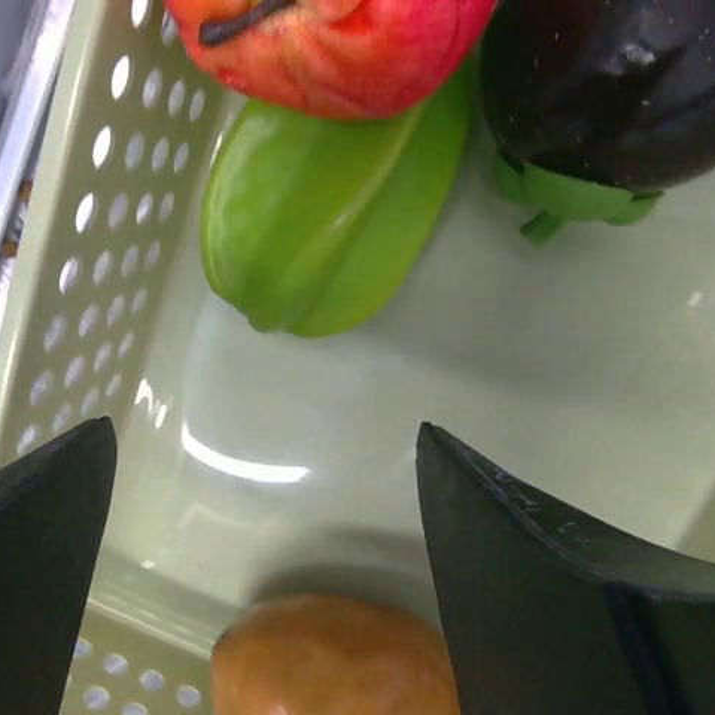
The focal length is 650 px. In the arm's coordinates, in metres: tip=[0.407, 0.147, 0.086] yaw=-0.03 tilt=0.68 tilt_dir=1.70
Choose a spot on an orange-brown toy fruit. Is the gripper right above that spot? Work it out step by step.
Orange-brown toy fruit: at (322, 654)
Spot straight below the gripper: (302, 368)
Error right in the image: about 0.011 m
Error up in the image: about -0.079 m
Image right, in the arm's axes = (cos(yaw), sin(yaw)) = (cos(-0.03), sin(-0.03)) = (1.000, -0.030)
Image up, in the arm's axes = (-sin(yaw), cos(yaw)) = (0.030, 1.000)
Move = error right * image right + error up * image up = 0.011 * (1.000, -0.030) + (-0.079) * (0.030, 1.000) = (0.009, -0.079) m
New position = tip + move = (0.407, 0.147) + (0.009, -0.079) = (0.416, 0.068) m
Length of the move = sqrt(0.009^2 + (-0.079)^2) = 0.080 m
Lined up (within 0.02 m)? 0.080 >= 0.02, so no
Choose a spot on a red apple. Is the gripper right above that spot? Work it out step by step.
Red apple: at (343, 60)
Spot straight below the gripper: (302, 368)
Error right in the image: about 0.017 m
Error up in the image: about 0.078 m
Image right, in the arm's axes = (cos(yaw), sin(yaw)) = (cos(-0.03), sin(-0.03)) = (1.000, -0.030)
Image up, in the arm's axes = (-sin(yaw), cos(yaw)) = (0.030, 1.000)
Move = error right * image right + error up * image up = 0.017 * (1.000, -0.030) + 0.078 * (0.030, 1.000) = (0.019, 0.077) m
New position = tip + move = (0.407, 0.147) + (0.019, 0.077) = (0.426, 0.224) m
Length of the move = sqrt(0.019^2 + 0.077^2) = 0.079 m
Lined up (within 0.02 m)? 0.079 >= 0.02, so no
